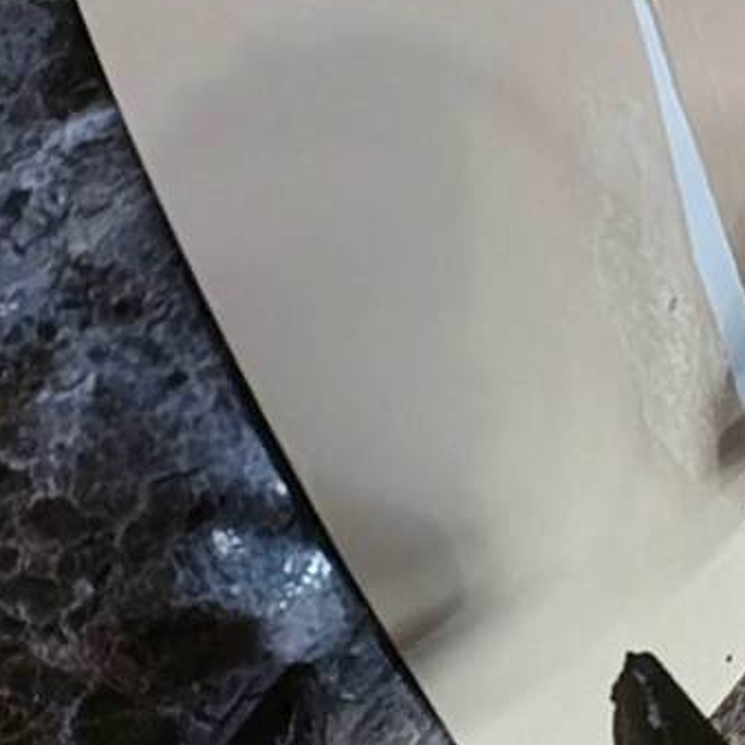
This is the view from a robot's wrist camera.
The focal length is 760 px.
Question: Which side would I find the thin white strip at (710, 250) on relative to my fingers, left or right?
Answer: Right

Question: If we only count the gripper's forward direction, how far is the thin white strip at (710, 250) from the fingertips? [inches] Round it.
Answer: About 3 in

